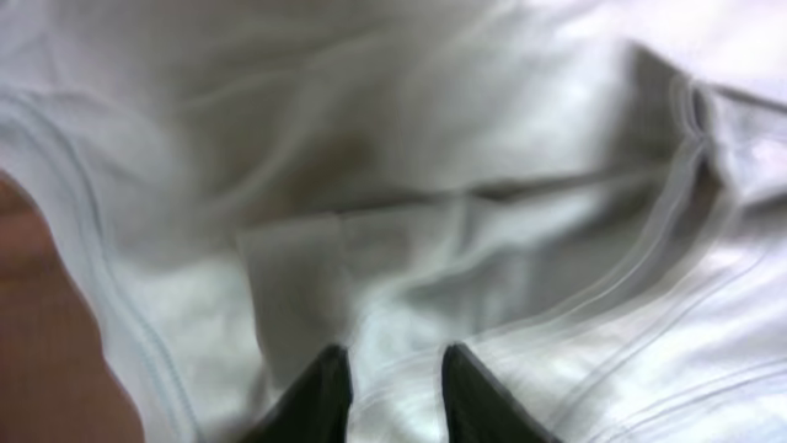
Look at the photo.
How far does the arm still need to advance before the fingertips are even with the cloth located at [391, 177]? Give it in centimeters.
4.3 cm or so.
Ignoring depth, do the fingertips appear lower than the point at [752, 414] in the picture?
No.
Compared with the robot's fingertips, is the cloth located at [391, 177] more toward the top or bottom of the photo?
The cloth located at [391, 177] is nearer the top of the photo than the robot's fingertips.
